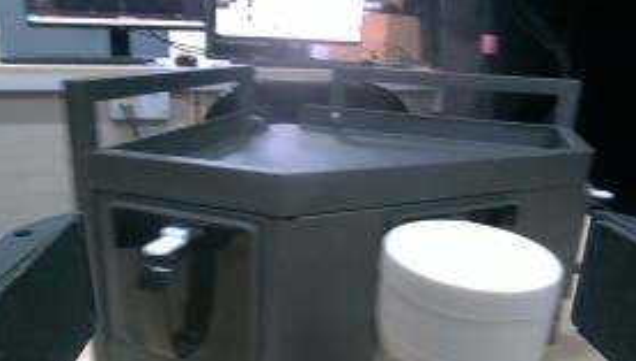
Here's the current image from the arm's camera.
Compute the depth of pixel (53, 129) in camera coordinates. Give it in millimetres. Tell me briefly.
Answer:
In camera coordinates, pixel (53, 129) has a depth of 1391mm.
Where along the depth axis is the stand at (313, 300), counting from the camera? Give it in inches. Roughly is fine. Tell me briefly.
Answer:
In this image, the depth of the stand at (313, 300) is roughly 10in.
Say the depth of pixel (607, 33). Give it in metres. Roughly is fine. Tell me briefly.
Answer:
From the lens, pixel (607, 33) is about 1.42m away.
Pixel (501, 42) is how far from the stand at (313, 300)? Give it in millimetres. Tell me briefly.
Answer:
The direct distance between the stand at (313, 300) and pixel (501, 42) works out to 1492mm.
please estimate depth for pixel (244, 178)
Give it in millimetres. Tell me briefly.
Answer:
In this image, the depth of pixel (244, 178) is roughly 237mm.
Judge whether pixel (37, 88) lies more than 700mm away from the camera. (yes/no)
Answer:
yes
